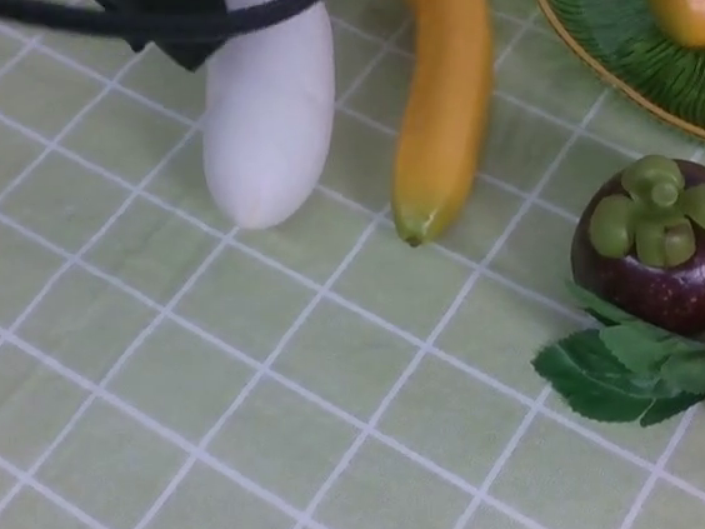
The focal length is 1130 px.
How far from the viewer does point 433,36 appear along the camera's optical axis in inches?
18.27

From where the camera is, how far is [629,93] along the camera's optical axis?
430 mm

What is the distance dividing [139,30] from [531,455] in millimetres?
194

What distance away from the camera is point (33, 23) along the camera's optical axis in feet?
1.088

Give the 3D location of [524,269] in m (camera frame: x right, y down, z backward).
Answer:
(0.067, 0.002, -0.439)

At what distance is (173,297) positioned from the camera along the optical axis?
0.453 metres

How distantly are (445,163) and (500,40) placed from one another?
3.75 inches

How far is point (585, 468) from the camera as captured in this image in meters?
0.392

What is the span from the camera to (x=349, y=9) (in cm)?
52.6

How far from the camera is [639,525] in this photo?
378 mm

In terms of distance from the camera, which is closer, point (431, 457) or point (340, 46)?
point (431, 457)

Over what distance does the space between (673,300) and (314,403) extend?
135mm

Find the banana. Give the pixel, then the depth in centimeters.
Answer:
(443, 48), 45.9 centimeters

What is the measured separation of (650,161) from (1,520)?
10.28 inches

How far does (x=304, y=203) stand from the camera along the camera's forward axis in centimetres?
47.0

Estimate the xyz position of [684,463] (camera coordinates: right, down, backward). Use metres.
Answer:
(0.116, 0.069, -0.389)
